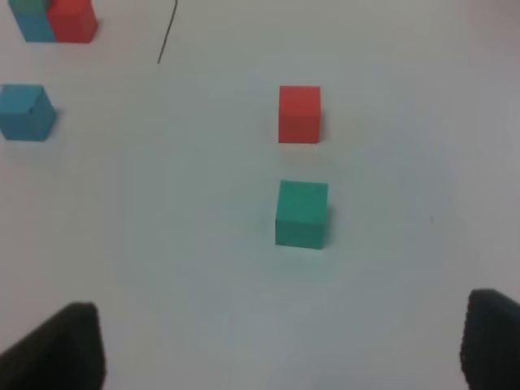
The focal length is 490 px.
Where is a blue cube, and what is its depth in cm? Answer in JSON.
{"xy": [28, 113], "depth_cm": 46.7}
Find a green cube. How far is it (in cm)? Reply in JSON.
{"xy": [302, 201], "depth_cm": 39.7}
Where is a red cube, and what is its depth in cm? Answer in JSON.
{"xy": [301, 101], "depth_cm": 47.3}
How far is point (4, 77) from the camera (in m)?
0.557
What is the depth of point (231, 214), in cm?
44.0
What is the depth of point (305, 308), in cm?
38.3
